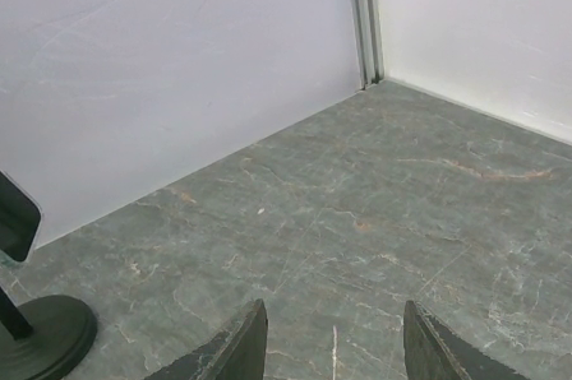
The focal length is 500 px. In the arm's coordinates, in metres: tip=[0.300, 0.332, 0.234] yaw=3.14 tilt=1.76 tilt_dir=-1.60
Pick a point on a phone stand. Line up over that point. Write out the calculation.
Phone stand: at (26, 348)
Going straight down, the gripper lands: below the picture
Gap right in the picture ~ -0.302 m
Gap up in the picture ~ 0.184 m
Picture right, in the arm's axes = (cos(yaw), sin(yaw)) = (cos(3.14), sin(3.14)) = (-1.000, 0.002)
Picture up, in the arm's axes = (-sin(yaw), cos(yaw)) = (-0.002, -1.000)
Move = gap right * picture right + gap up * picture up = -0.302 * (-1.000, 0.002) + 0.184 * (-0.002, -1.000) = (0.302, -0.185) m
Goal = tip + move = (0.300, 0.332) + (0.302, -0.185) = (0.602, 0.147) m
Length of the move = sqrt(0.302**2 + (-0.185)**2) = 0.354 m
Already lined up (within 0.02 m)? 0.354 >= 0.02, so no
